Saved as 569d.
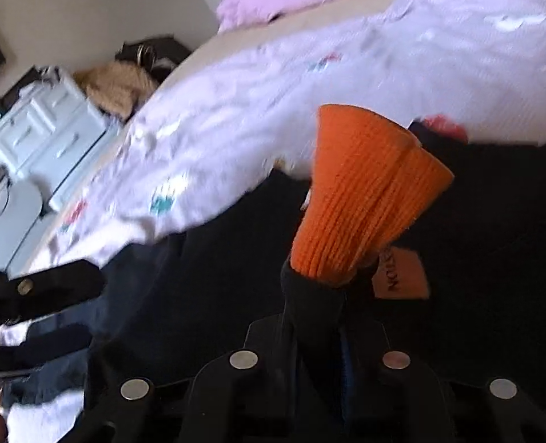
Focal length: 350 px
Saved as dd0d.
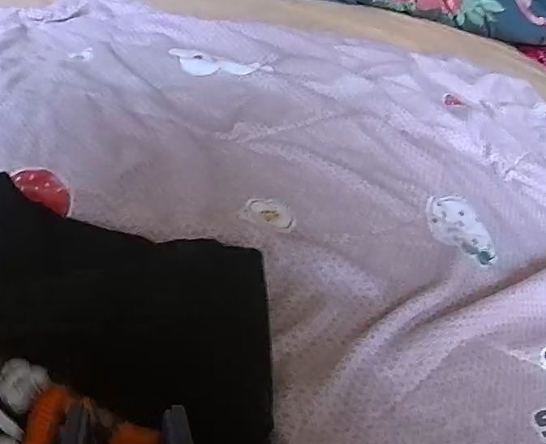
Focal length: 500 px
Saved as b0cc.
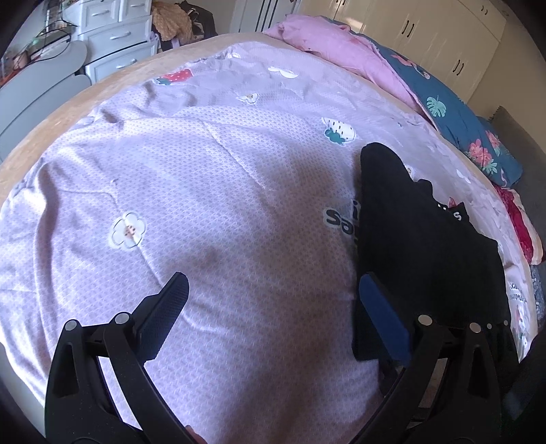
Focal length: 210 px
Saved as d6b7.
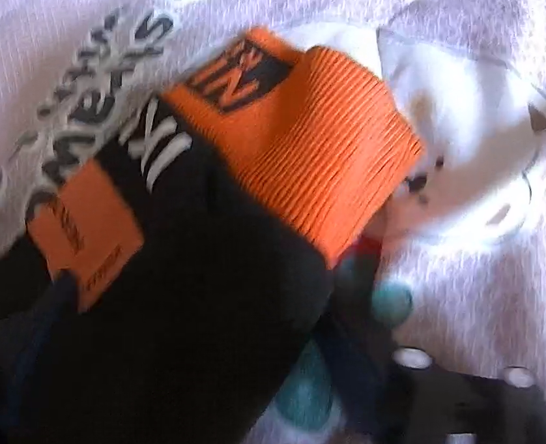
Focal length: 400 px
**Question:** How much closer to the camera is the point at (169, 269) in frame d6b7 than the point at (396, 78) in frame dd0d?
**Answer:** 17.2 inches

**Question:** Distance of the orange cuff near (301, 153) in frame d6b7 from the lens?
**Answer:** 3.9 inches

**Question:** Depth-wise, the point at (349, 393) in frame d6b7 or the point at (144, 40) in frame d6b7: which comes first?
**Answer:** the point at (349, 393) in frame d6b7

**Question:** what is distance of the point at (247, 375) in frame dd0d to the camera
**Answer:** 7.9 inches

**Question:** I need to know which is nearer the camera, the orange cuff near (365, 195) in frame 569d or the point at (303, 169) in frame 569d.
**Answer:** the orange cuff near (365, 195) in frame 569d

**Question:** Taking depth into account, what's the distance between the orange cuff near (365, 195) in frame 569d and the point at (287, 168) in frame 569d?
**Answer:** 9.9 inches

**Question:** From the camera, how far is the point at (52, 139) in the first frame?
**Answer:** 54.0 inches

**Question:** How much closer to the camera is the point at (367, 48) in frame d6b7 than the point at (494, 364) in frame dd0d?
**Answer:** 5.3 inches

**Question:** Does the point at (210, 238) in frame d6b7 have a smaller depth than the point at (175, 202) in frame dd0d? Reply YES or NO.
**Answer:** YES

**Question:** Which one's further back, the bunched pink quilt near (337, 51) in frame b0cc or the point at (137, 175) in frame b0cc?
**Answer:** the bunched pink quilt near (337, 51) in frame b0cc

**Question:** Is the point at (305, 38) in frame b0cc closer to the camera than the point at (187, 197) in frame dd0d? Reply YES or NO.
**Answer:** NO

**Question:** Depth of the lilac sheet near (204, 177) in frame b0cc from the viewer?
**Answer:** 7.4 inches

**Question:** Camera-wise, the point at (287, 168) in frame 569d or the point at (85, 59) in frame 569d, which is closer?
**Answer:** the point at (287, 168) in frame 569d

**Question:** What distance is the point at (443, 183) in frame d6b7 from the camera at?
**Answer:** 4.1 inches

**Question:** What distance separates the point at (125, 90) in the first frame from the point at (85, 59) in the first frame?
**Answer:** 28.3 inches

